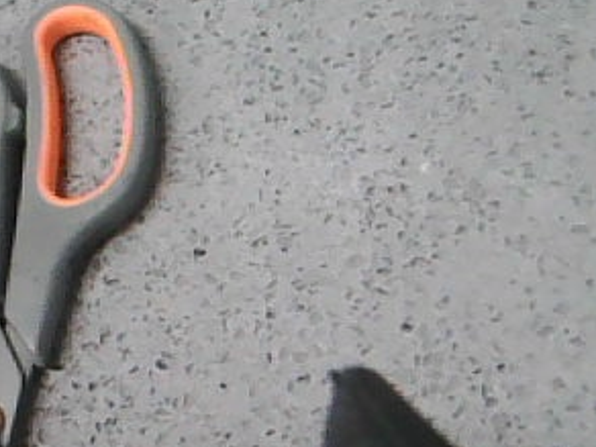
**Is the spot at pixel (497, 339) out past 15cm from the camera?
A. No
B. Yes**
B

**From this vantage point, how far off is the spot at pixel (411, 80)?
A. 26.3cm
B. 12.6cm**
A

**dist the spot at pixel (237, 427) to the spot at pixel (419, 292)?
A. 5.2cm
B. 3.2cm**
A

